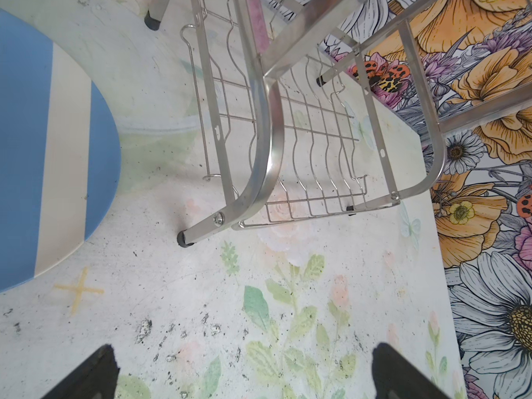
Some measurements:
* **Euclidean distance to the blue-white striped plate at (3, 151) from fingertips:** 22.0 centimetres
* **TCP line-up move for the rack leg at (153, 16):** left: 10.0 centimetres and up: 13.8 centimetres
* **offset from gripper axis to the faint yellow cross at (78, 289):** left: 12.9 centimetres and down: 5.1 centimetres
